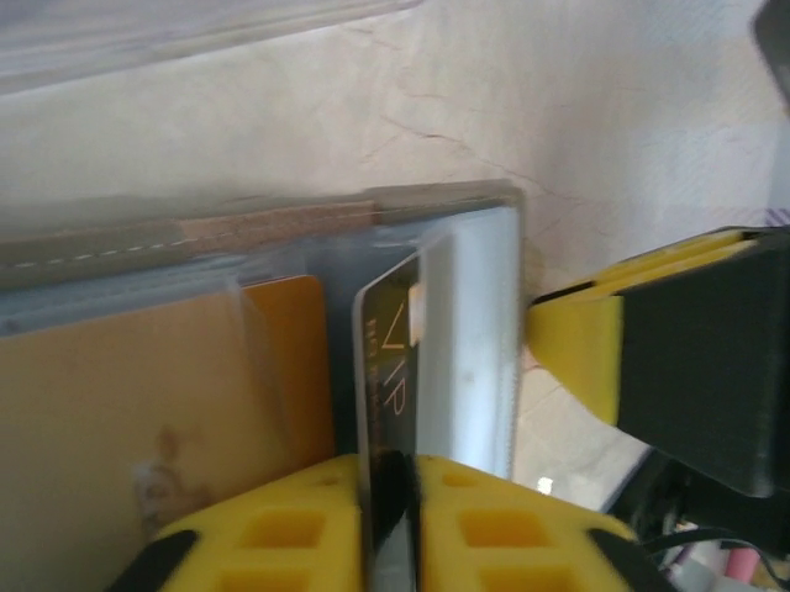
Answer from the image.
(1) Is the pale pocket seen at column 482, row 308 right or left of the gripper's fingertips from this viewpoint?
[A] right
[B] left
Solution: A
(2) In the wrist camera's frame, what's the left/right, up/down and forward/back translation from the orange card seen at column 286, row 358 to the pale pocket seen at column 482, row 308?
[A] left: 4.2 cm, up: 0.7 cm, forward: 4.8 cm
[B] right: 4.2 cm, up: 0.7 cm, forward: 4.8 cm
Solution: B
(3) Express, in the camera's frame, the shift needed to bring the pale pocket seen at column 482, row 308 to the location of the black card seen at column 393, row 358: left/right, up/down, forward/back.
[A] right: 2.4 cm, down: 0.7 cm, back: 4.5 cm
[B] left: 2.4 cm, down: 0.7 cm, back: 4.5 cm
Solution: B
